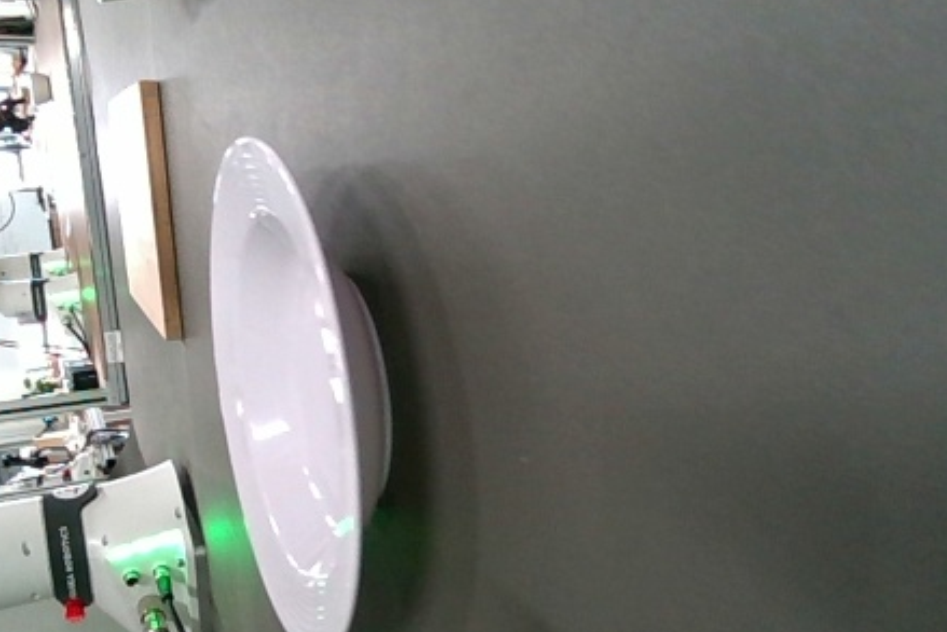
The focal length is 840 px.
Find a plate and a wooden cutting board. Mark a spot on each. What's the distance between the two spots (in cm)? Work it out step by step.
Plate: at (296, 346), depth ≈ 39.3 cm
Wooden cutting board: at (139, 124), depth ≈ 76.3 cm
Offset in the image plane ≈ 30.2 cm
Depth offset = 76.3 - 39.3 = 37.0 cm
Distance = sqrt(offset in the image plane^2 + depth offset^2) = sqrt(30.2^2 + 37.0^2) = 47.8 cm
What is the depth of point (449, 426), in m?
0.28
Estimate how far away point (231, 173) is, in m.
0.36
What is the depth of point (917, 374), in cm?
12.4
